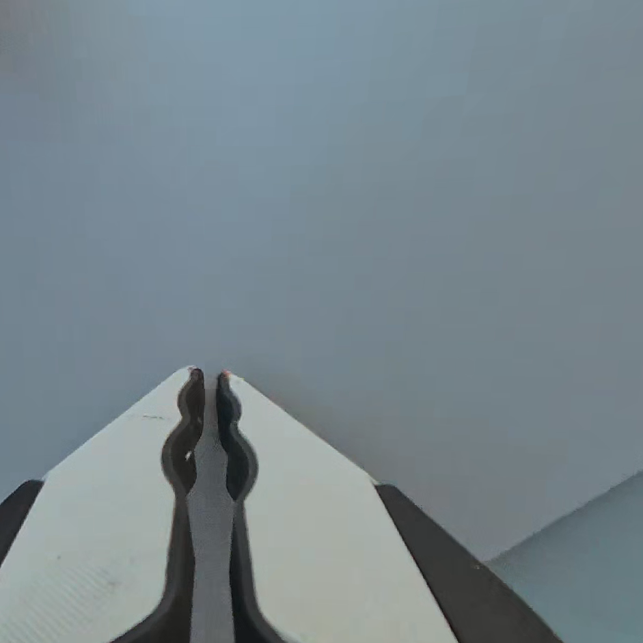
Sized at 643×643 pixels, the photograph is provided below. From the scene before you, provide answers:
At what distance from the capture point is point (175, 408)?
0.111 metres

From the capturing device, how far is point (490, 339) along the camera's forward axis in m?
0.155

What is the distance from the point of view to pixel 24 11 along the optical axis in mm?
133

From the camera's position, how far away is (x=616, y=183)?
149mm

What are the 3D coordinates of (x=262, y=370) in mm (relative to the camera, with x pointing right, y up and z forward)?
(-18, -15, 154)

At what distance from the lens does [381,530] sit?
85 mm

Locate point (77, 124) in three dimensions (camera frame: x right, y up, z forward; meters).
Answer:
(-0.062, 0.047, 0.138)

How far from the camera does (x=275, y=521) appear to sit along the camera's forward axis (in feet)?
0.272

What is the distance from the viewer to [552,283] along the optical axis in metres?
0.153

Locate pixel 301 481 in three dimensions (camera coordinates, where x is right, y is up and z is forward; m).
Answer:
(-0.004, -0.029, 0.094)

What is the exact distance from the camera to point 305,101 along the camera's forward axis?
14.1 cm

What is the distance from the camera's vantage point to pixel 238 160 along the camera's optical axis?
0.467 ft
